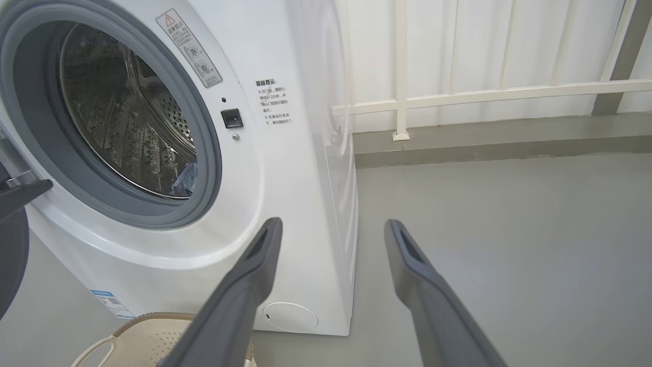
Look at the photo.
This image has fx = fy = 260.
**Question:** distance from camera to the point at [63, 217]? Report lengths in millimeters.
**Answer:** The distance from the camera to the point at [63, 217] is 444 mm.

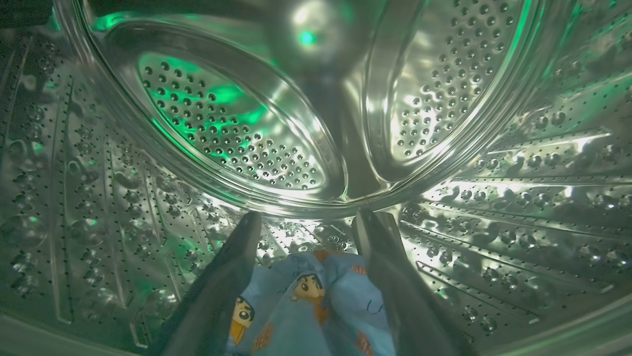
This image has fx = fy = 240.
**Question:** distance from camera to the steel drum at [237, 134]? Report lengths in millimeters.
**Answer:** The distance from the camera to the steel drum at [237, 134] is 358 mm.

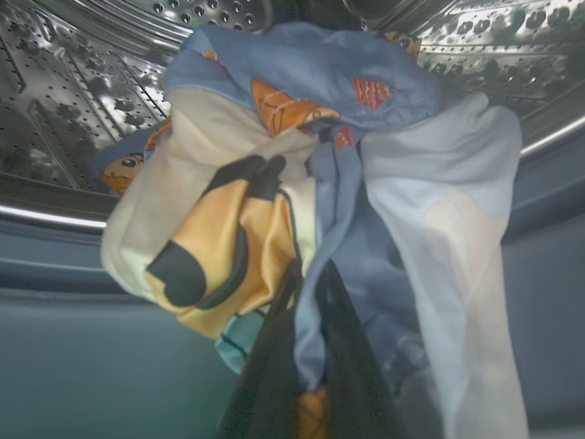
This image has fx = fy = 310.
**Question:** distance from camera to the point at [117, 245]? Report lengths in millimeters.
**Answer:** The distance from the camera to the point at [117, 245] is 110 mm.

